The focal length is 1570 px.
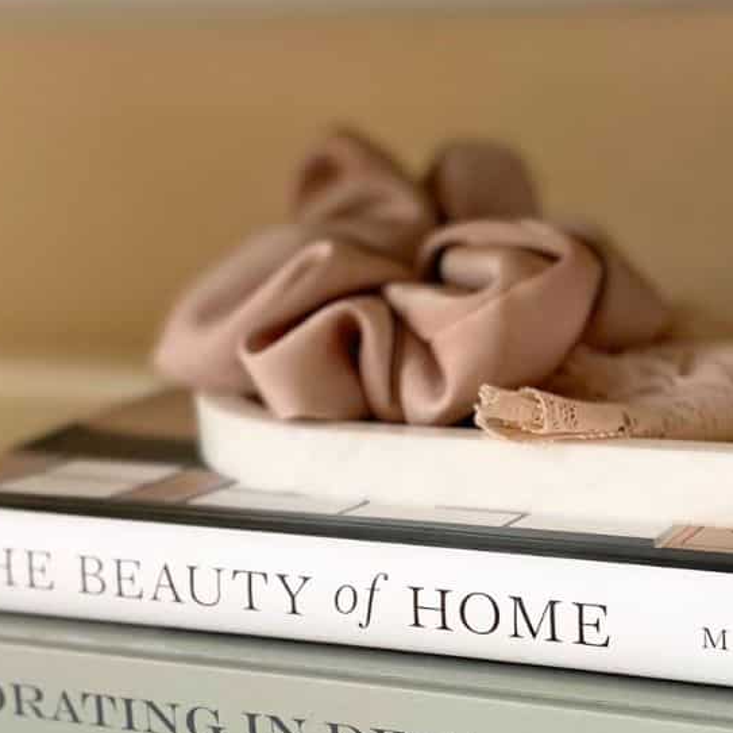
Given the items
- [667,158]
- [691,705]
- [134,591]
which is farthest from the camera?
[667,158]

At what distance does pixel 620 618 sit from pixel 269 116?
64 centimetres

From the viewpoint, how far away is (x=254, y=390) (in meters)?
0.49

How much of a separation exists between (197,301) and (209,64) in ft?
1.71

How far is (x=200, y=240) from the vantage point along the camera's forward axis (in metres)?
1.01

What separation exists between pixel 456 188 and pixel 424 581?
0.18m

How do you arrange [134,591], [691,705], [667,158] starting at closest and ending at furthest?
[691,705]
[134,591]
[667,158]

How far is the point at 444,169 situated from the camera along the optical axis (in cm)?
54

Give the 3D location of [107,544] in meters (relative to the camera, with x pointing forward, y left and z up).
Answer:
(0.44, 0.07, -0.05)

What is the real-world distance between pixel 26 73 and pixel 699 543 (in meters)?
0.75

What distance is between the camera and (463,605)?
39cm

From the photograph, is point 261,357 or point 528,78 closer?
point 261,357

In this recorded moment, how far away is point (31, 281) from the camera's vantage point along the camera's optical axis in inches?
42.1

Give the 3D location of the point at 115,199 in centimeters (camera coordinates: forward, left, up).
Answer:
(103, 16, 11)

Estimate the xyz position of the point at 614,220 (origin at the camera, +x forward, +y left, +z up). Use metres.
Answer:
(0.92, -0.15, 0.09)

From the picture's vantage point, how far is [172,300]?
40.0 inches

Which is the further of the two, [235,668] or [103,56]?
[103,56]

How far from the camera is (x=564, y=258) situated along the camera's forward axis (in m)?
0.45

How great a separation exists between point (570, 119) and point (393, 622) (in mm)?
560

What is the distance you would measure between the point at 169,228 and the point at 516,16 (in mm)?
283

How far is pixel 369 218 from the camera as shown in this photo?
0.52m

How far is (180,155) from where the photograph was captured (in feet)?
3.29
